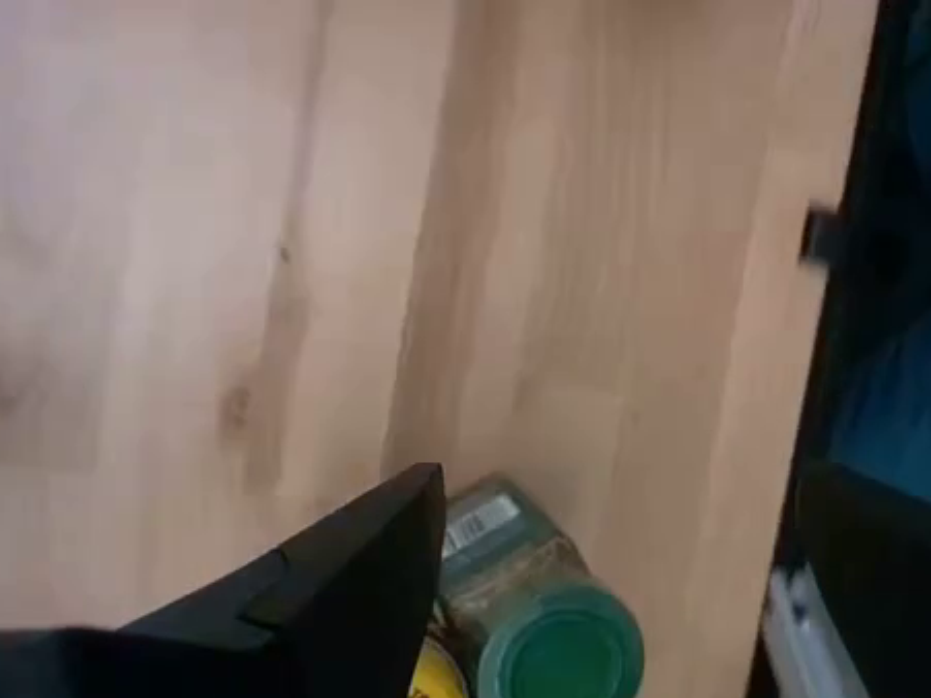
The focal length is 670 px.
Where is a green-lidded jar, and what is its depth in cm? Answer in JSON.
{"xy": [552, 632], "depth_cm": 16.2}
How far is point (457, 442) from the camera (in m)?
0.258
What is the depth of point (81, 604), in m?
0.223
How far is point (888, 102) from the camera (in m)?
0.301
